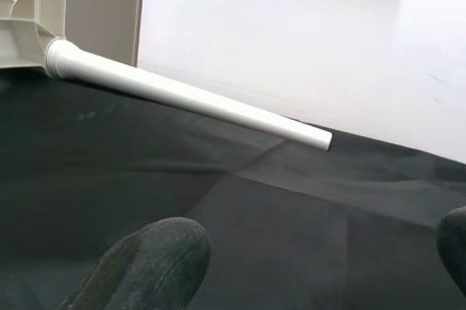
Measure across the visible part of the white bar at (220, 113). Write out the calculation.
Physical size ≈ 35.8 cm
Opposite edges: (47, 53), (324, 150)
Size in pixels = sqrt((324 - 47)^2 + (150 - 53)^2) = 293 px
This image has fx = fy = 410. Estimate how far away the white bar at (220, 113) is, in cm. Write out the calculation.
Distance from the camera = focal length * physical size / size in pixels = 410 * 35.8 / 293 = 50.1 cm
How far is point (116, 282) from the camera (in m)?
0.067
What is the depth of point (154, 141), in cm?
37.6
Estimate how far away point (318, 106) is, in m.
0.570
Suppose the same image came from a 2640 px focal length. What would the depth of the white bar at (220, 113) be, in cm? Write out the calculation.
Distance from the camera = focal length * physical size / size in pixels = 2640 * 35.8 / 293 = 322.6 cm
